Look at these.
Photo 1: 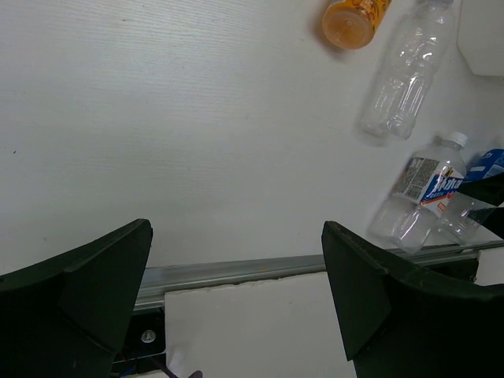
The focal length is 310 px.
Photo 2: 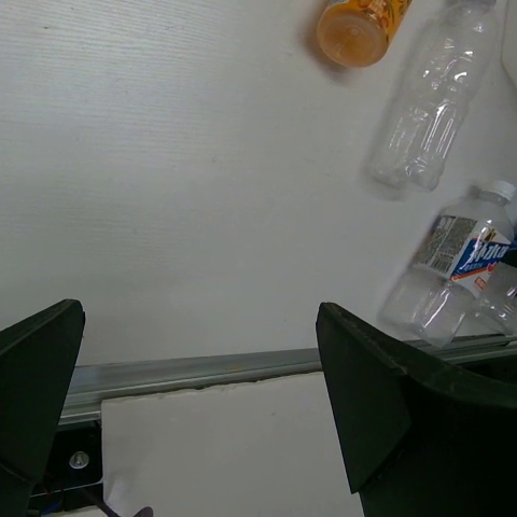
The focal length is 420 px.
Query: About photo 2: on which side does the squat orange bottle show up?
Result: right
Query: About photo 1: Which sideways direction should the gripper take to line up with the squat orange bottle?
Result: right
